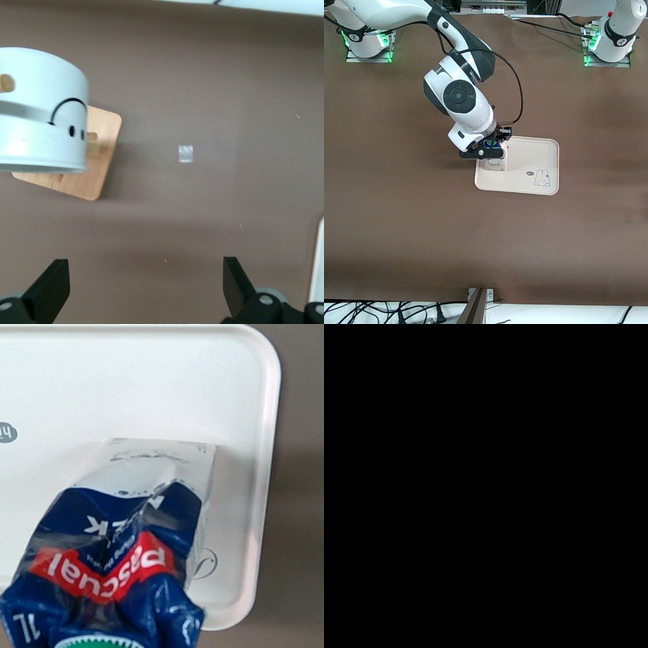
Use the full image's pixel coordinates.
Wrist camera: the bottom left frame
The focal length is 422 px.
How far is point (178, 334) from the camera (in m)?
0.281
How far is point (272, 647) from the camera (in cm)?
33.0
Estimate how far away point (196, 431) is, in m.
0.296
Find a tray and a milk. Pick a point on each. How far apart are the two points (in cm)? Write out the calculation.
Tray: pixel (113, 384), depth ≈ 30.0 cm
Milk: pixel (113, 559), depth ≈ 14.0 cm
Difference across the image ≈ 10.1 cm
Depth difference = 30.0 - 14.0 = 16.0 cm
Straight-line distance = √(difference across the image² + depth difference²) = √(10.1² + 16.0²) = 18.9 cm
